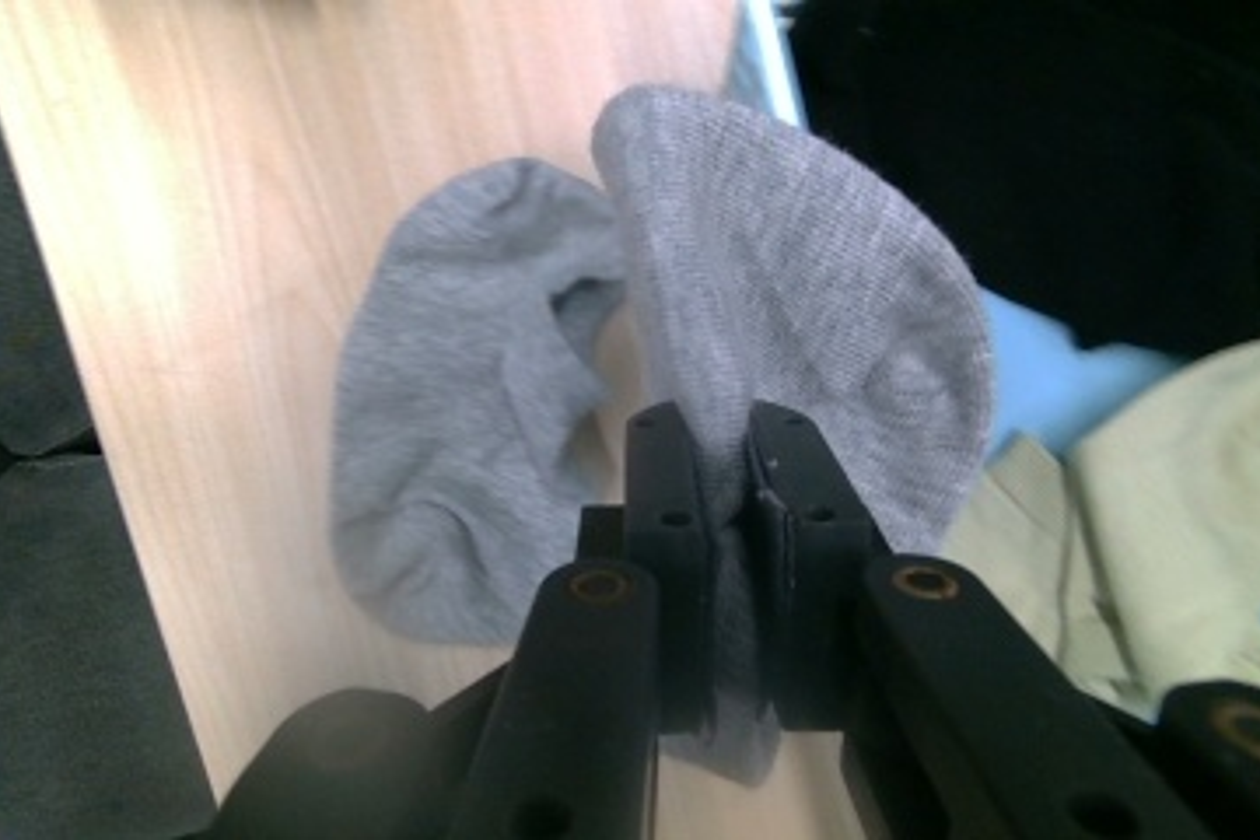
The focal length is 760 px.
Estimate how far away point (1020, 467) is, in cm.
23.0
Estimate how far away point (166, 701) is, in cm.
31.8
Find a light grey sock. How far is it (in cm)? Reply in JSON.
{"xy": [470, 383], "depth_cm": 22.0}
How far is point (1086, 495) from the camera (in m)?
0.227
